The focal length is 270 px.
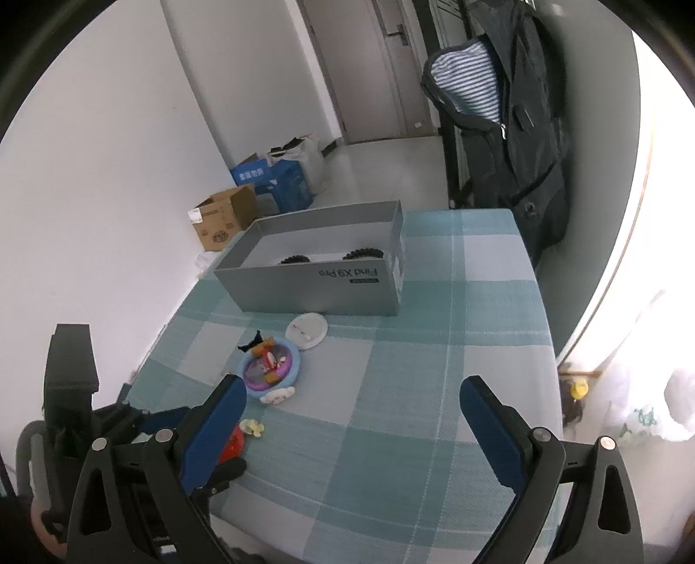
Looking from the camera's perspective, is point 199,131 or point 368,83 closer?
point 199,131

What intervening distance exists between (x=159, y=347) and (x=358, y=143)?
2.512 m

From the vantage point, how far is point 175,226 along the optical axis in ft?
3.093

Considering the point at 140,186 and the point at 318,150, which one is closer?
the point at 140,186

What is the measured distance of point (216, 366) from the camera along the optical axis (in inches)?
9.60

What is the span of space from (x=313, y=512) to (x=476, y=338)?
175 mm

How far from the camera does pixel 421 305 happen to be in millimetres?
234

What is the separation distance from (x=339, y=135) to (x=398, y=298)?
2.546 m

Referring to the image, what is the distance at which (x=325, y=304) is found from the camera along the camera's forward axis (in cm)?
24.4

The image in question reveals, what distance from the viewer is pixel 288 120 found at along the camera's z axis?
1.577m

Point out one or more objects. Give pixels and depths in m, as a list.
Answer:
- dark jacket (517,117): 0.253 m

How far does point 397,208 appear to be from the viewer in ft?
0.789

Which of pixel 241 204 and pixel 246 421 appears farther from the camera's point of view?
pixel 241 204

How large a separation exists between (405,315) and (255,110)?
1716 mm

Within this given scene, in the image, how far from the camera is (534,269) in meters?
0.509

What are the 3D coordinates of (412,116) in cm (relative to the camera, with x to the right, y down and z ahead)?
(49.8, -161.9, 191.4)

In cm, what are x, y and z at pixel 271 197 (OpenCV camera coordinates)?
(-42.5, -52.5, 124.5)

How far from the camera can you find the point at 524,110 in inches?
9.30
